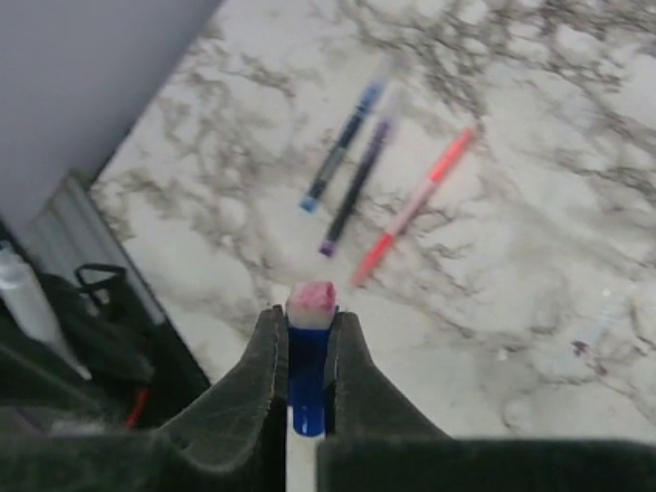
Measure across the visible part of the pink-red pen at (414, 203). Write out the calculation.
Physical size ≈ 13.8 cm
Edge pixels: (354, 282), (471, 130)
Size in pixels = √((471 - 354)² + (282 - 130)²) = 192 px
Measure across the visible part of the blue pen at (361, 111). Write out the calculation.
Physical size ≈ 14.2 cm
Edge pixels: (305, 208), (393, 58)
Size in pixels = √((393 - 305)² + (208 - 58)²) = 174 px
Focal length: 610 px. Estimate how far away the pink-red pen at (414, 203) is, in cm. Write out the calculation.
Depth = focal length · physical size / size in pixels = 610 · 13.8 / 192 = 43.8 cm
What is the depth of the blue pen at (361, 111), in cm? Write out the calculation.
Depth = focal length · physical size / size in pixels = 610 · 14.2 / 174 = 49.8 cm
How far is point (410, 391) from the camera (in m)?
0.398
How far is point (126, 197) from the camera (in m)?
0.641
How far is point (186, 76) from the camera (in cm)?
64.9
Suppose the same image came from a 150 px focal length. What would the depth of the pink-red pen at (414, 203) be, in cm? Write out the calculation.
Depth = focal length · physical size / size in pixels = 150 · 13.8 / 192 = 10.8 cm
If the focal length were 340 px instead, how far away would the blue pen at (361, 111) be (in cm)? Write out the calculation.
Depth = focal length · physical size / size in pixels = 340 · 14.2 / 174 = 27.7 cm
